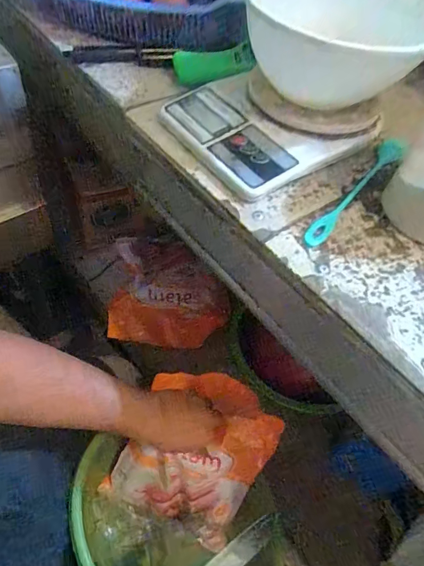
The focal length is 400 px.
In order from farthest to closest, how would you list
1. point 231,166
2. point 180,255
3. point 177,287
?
point 180,255 > point 177,287 > point 231,166

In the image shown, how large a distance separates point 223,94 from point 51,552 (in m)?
0.511

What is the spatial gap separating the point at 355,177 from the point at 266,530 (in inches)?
19.89

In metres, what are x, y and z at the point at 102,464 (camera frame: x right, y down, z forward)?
(-0.167, 0.275, 0.561)

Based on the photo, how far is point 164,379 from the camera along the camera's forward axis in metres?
0.520

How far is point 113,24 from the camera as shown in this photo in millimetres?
493

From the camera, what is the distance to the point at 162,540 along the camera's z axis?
0.549 m

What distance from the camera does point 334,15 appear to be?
384mm

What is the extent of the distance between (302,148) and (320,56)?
0.075 m

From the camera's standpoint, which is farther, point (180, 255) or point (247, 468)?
point (180, 255)

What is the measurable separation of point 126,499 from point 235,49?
2.009 ft

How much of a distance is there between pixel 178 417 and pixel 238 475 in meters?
0.156

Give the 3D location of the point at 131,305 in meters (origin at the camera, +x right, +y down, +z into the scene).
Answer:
(-0.147, 0.044, 0.690)

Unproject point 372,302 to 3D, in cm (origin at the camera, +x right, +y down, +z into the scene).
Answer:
(12.0, 1.8, 32.9)

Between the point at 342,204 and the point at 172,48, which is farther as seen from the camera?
the point at 172,48

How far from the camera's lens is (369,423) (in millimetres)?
341

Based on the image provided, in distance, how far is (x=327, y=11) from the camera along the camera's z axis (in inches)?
15.10

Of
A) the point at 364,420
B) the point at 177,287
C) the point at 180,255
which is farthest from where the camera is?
the point at 180,255

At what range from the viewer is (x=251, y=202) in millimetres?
368

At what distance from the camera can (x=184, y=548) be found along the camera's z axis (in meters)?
0.550

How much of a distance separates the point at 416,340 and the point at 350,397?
0.236 feet

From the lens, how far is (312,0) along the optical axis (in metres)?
0.388

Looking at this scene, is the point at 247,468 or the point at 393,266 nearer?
the point at 393,266
